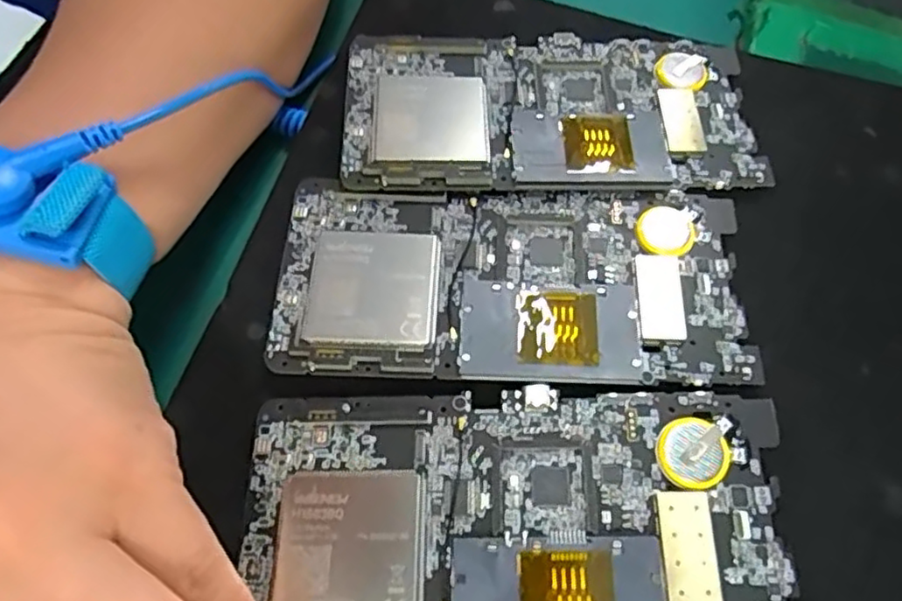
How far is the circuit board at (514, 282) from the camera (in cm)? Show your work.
Endpoints: (274, 298), (745, 313)
True size ~ 15.8 cm
Size in the image = sqrt((745 - 274)**2 + (313 - 298)**2) = 471 px
Focal length ~ 650 px
Depth = focal length * true size / size in the image = 650 * 15.8 / 471 = 21.8 cm
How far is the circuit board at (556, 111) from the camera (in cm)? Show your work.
Endpoints: (343, 114), (741, 114)
True size ~ 15.1 cm
Size in the image = 741 - 343 = 398 px
Depth = focal length * true size / size in the image = 650 * 15.1 / 398 = 24.7 cm
